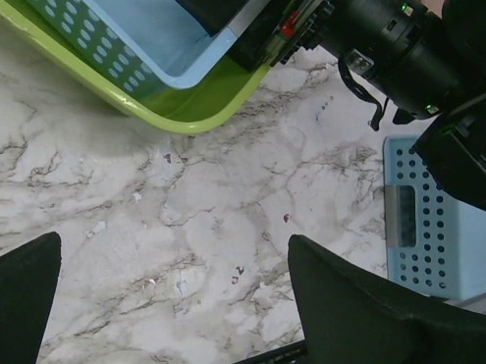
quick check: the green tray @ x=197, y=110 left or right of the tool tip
right
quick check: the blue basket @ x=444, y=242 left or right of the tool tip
right
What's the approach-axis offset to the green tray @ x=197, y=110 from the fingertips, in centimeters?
16.2 centimeters
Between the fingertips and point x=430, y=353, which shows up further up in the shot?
the fingertips
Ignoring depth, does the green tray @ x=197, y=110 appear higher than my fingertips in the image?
yes
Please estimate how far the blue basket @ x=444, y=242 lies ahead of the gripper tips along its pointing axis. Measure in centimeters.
16.1 centimeters
